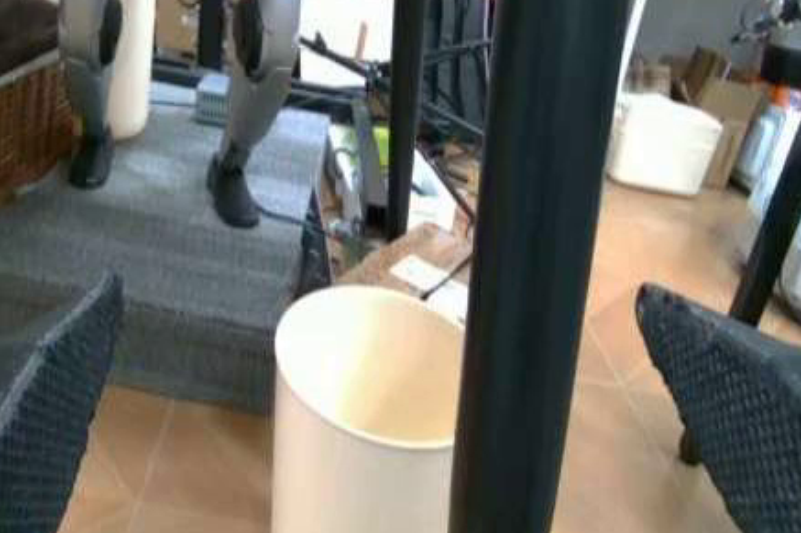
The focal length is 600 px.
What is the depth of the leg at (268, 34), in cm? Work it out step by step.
Actual size: about 10.5 cm
Edge pixels: (232, 30), (296, 38)
Apparent size = sqrt((296 - 232)^2 + (38 - 30)^2) = 64 px
Depth = focal length * actual size / apparent size = 600 * 10.5 / 64 = 98.4 cm
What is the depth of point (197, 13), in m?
2.000
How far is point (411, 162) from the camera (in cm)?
92.3
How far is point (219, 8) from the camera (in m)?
1.778
